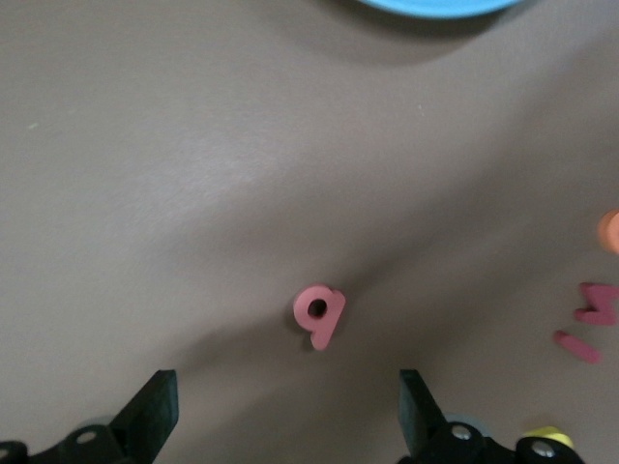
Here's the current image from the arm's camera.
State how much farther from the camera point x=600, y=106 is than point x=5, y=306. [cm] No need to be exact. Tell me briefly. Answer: Around 3 centimeters deeper.
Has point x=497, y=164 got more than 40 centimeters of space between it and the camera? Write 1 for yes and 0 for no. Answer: 0
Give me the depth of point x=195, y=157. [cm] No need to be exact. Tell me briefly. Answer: Around 19 centimeters.
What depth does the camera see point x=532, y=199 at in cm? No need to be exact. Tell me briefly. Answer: Its depth is about 22 centimeters.
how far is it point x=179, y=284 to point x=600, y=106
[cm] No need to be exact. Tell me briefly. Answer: Around 26 centimeters.
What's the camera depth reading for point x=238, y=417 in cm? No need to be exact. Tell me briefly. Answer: About 21 centimeters from the camera.
